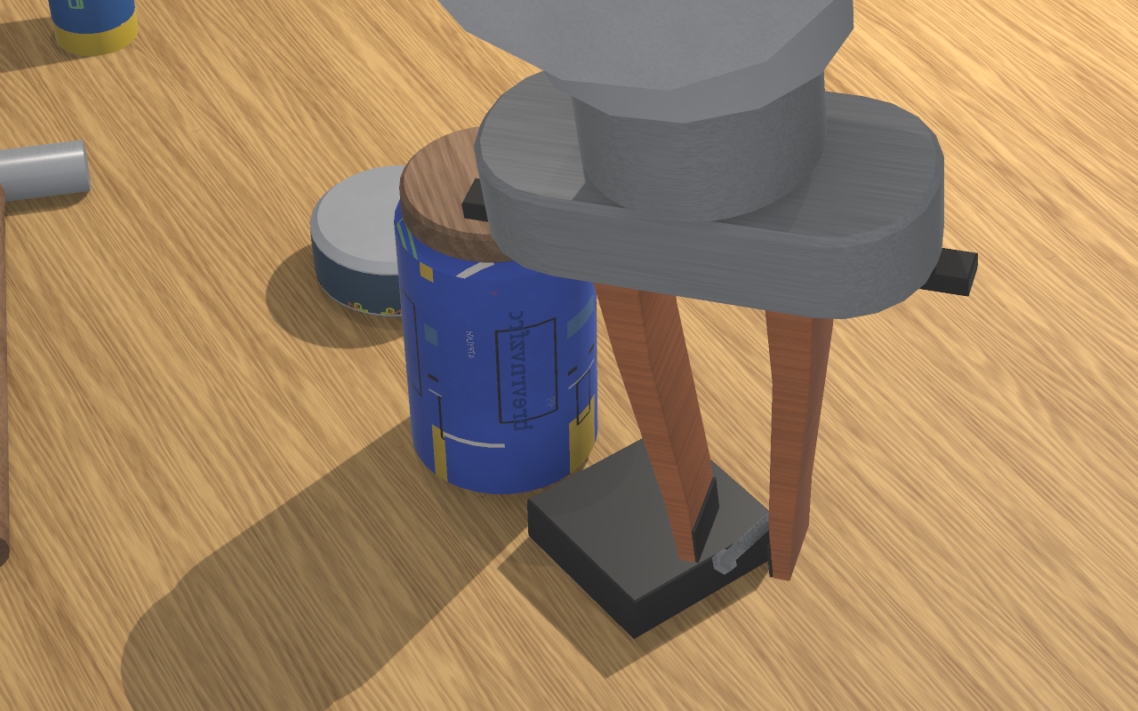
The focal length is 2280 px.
1. How much is the distance from the box @ column 635, row 539 to the spot at pixel column 535, row 37?
[A] 53.0 cm
[B] 28.0 cm
A
2. Estimate how far from the lens the bolt @ column 730, row 555 is.
[A] 6.6 cm
[B] 14.3 cm
[C] 30.8 cm
[D] 66.7 cm
D
3. Measure the bolt @ column 730, row 555 to the spot at pixel column 885, row 502, straight line.
[A] 36.3 cm
[B] 25.9 cm
A
4. From this vantage point, how far off is the spot at pixel column 658, row 478?
[A] 281.3 cm
[B] 63.6 cm
[C] 133.7 cm
[D] 30.2 cm
B
5. How far off is the jar @ column 488, row 339 from the spot at pixel column 658, row 478?
[A] 19.7 cm
[B] 7.1 cm
[C] 32.8 cm
[D] 11.8 cm
C
